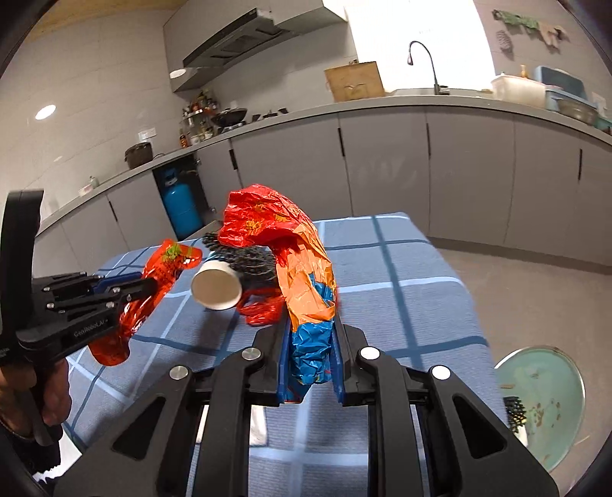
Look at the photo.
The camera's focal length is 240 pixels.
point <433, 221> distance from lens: 1057 mm.
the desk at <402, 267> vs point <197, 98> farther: Point <197, 98>.
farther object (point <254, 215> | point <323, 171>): Point <323, 171>.
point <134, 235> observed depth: 1347 mm.
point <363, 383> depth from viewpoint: 66 mm.
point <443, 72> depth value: 987 mm.
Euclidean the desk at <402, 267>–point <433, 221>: 913 mm.
